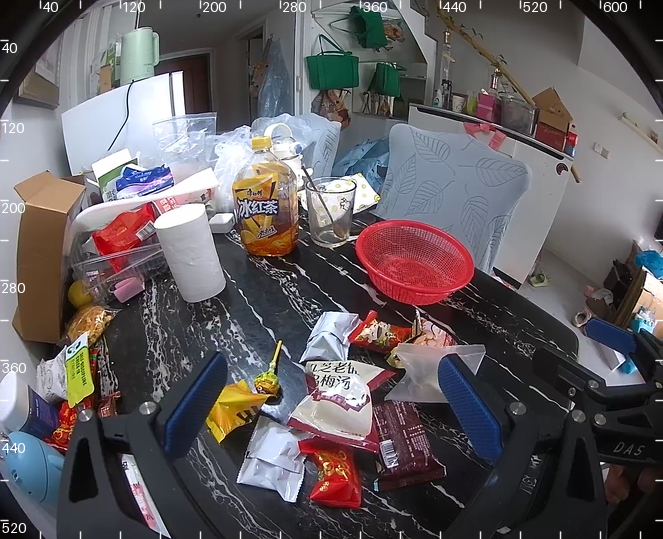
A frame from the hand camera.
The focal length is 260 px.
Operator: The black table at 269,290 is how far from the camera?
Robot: About 37 cm
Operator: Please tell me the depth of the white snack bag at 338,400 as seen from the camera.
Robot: About 19 cm
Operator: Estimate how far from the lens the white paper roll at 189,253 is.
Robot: About 29 cm
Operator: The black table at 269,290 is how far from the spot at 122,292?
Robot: About 26 cm
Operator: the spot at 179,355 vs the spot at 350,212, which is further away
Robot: The spot at 350,212
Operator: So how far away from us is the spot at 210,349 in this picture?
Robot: About 28 cm
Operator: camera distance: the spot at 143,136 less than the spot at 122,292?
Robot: No
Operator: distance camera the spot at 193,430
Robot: About 7 cm
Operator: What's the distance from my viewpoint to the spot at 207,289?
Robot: About 34 cm
